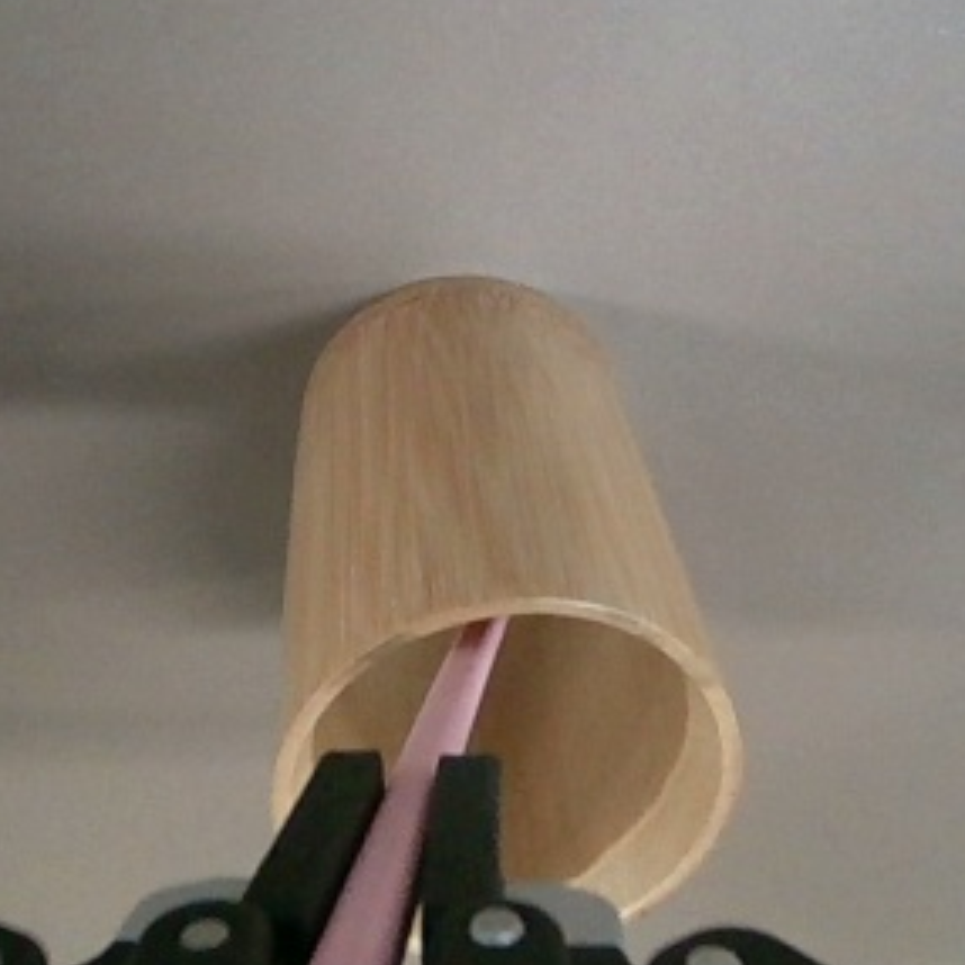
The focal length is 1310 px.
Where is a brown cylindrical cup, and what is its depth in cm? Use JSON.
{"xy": [467, 487], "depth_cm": 22.8}
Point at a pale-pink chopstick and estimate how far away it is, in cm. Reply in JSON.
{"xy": [355, 963], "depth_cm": 12.4}
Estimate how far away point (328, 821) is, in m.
0.14
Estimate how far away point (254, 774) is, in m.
0.38
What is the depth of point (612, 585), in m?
0.21
